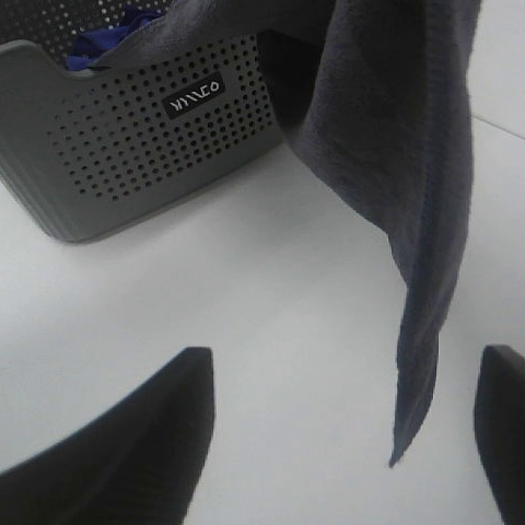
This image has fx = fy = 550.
**Question:** Determine if the basket @ (138, 121) is positioned left of the end effector. True or false?
**Answer:** true

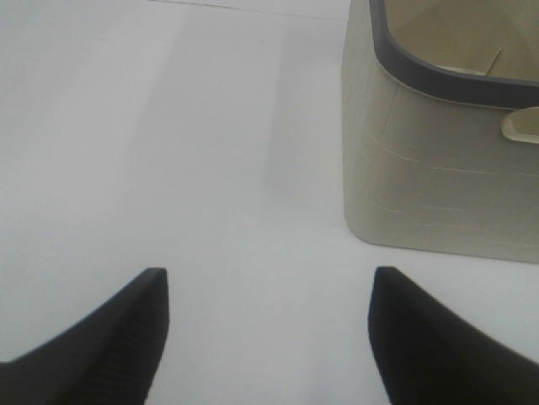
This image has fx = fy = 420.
**Question:** Determine if the beige bin @ (421, 186) is positioned left of the end effector. True or false?
**Answer:** false

